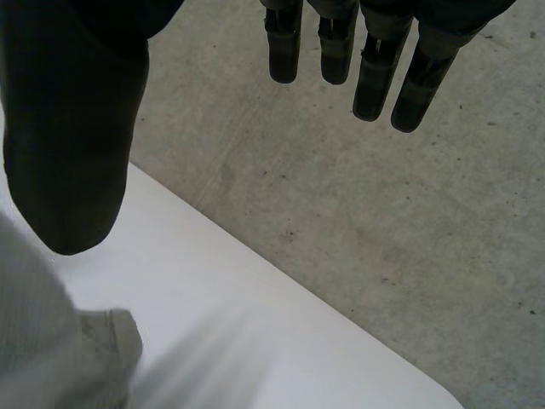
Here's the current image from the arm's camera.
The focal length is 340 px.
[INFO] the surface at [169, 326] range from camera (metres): 0.40
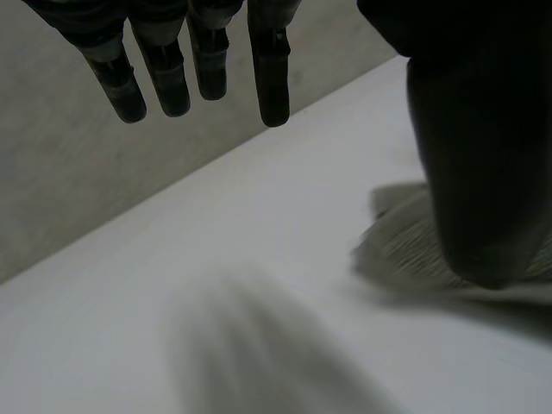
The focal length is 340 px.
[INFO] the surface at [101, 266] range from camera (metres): 0.48
